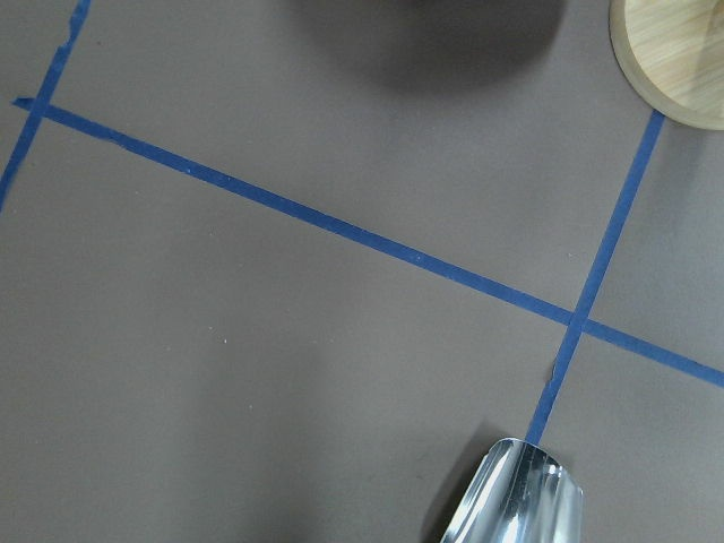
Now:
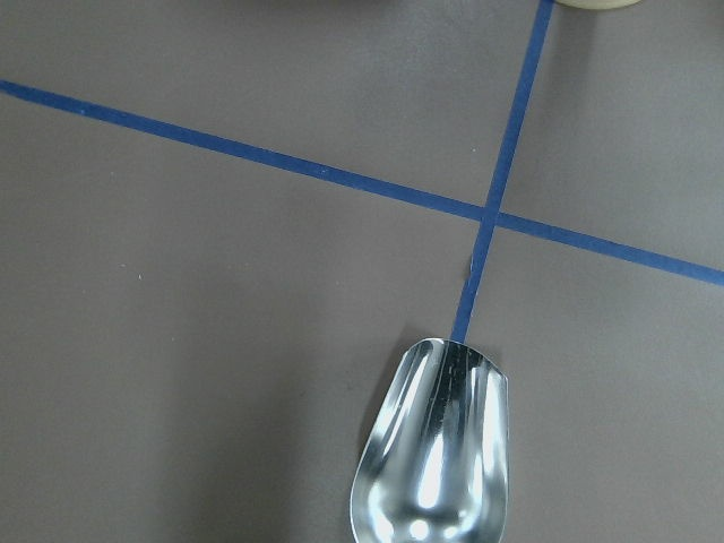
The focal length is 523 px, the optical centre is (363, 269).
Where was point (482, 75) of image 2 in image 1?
[586, 181]
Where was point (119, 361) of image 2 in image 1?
[195, 422]
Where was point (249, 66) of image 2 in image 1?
[358, 145]
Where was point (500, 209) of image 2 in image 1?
[589, 316]
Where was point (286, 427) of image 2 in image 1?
[352, 508]
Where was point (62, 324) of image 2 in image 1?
[143, 378]
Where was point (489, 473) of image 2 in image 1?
out of view
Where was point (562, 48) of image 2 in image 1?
[668, 163]
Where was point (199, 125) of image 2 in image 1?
[302, 197]
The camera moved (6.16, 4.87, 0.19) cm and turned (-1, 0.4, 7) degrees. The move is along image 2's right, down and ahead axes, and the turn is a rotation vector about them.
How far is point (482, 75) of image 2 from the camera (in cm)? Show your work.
Same point in image 1: (586, 181)
Lens distortion: small
Corrected for the turn = (586, 181) rotated by (1, -0.4, -7) degrees = (570, 146)
Parallax in x = 570 - 482 = 88 px
Pixels from centre = 570 - 363 = 207 px
Depth = (focal length * move right - pixels from centre * move ahead) / parallax = (523 * 6.16 - 207 * 0.19) / 88 = (3221.68 - 39.33) / 88 = 3182.35 / 88 = 36.2 cm
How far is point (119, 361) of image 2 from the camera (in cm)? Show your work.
Same point in image 1: (195, 422)
Lens distortion: small
Corrected for the turn = (195, 422) rotated by (1, -0.4, -7) degrees = (211, 432)
Parallax in x = 211 - 119 = 92 px
Pixels from centre = 211 - 363 = -152 px
Depth = (focal length * move right - pixels from centre * move ahead) / parallax = (523 * 6.16 - (-152) * 0.19) / 92 = (3221.68 - (-28.88)) / 92 = 3250.56 / 92 = 35.3 cm
